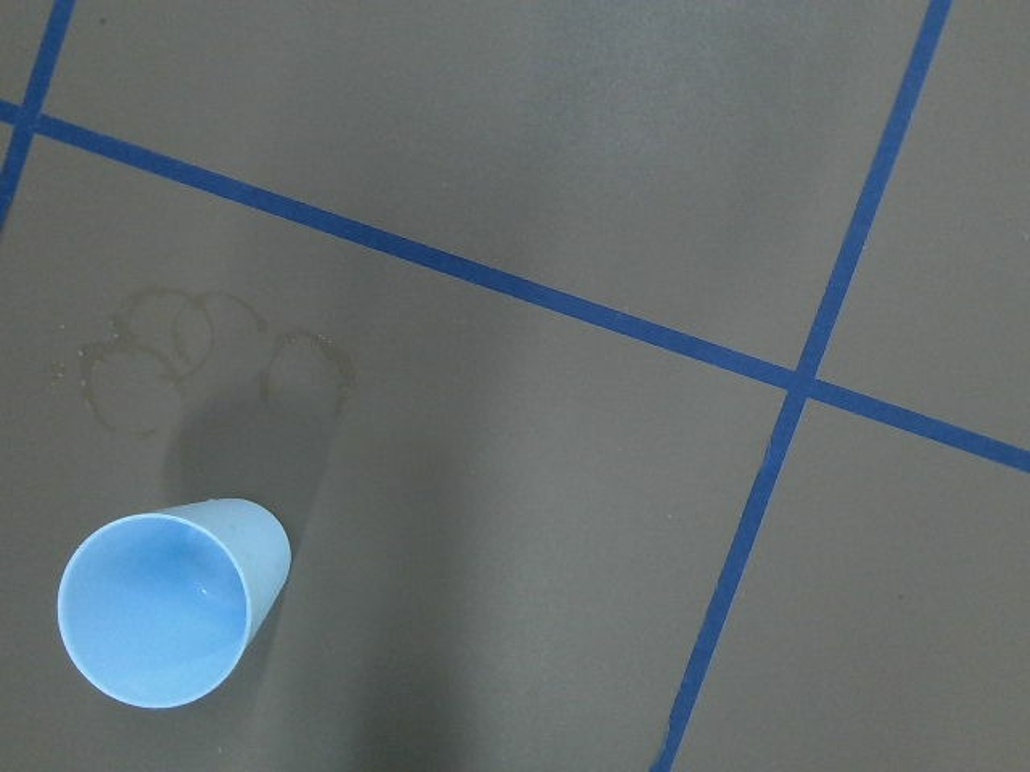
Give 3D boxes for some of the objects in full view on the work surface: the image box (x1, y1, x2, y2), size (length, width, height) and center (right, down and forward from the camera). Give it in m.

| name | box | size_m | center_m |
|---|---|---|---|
| light blue cup | [58, 499, 291, 708] | [0.076, 0.075, 0.082] | [-0.142, 0.086, 0.333] |

